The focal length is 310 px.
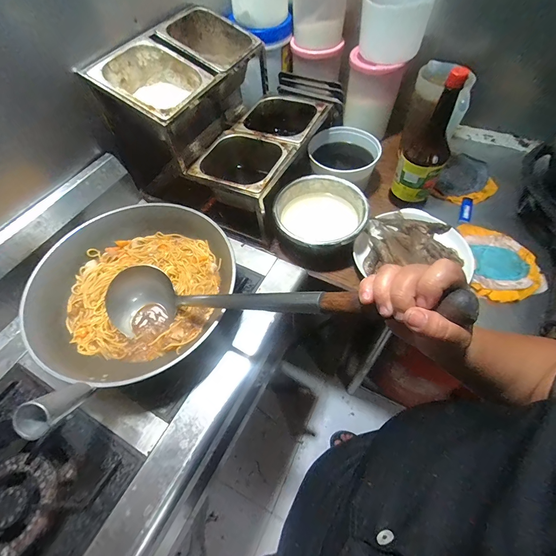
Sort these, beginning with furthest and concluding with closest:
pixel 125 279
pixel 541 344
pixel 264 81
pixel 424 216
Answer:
1. pixel 264 81
2. pixel 424 216
3. pixel 125 279
4. pixel 541 344

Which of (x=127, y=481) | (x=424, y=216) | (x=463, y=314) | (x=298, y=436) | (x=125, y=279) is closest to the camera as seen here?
(x=463, y=314)

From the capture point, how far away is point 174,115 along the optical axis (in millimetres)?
560

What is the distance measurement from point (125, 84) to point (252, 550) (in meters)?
1.39

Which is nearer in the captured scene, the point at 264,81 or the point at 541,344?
the point at 541,344

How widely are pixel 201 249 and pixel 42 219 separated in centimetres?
29.6

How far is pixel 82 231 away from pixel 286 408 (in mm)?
990

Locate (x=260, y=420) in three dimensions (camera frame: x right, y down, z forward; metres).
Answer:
(-0.071, 0.567, 1.216)

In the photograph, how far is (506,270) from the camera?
0.65 meters

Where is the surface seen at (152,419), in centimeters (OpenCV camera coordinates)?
(-19.5, 21.9, 47.4)

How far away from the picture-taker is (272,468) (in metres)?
1.15

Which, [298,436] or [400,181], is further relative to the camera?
[298,436]

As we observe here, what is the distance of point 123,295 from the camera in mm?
514

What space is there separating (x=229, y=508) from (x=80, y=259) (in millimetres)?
1001

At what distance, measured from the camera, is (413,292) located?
0.24m

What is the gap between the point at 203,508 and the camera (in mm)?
1067

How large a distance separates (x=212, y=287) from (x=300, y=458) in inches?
36.48

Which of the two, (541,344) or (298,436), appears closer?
(541,344)

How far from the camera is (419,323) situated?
0.772 ft

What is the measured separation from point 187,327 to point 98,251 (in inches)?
10.10

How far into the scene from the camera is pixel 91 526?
410 mm

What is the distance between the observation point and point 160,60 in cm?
64.3

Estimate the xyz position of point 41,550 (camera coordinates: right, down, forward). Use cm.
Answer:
(-31.1, 35.9, 40.3)
